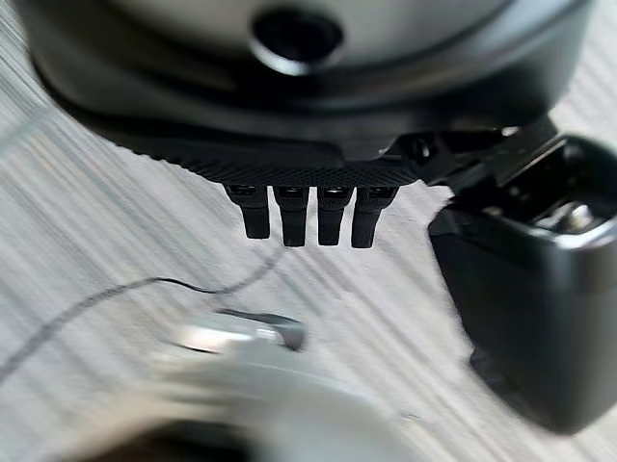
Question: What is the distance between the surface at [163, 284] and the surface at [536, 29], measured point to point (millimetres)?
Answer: About 706 millimetres, straight-line.

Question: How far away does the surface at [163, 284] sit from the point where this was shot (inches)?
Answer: Maybe 25 inches.

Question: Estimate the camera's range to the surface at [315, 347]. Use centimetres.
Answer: Maybe 64 centimetres.

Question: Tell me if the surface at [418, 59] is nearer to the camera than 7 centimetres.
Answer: yes

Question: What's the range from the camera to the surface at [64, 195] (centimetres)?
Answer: Close to 63 centimetres.

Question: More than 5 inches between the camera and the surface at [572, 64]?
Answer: no

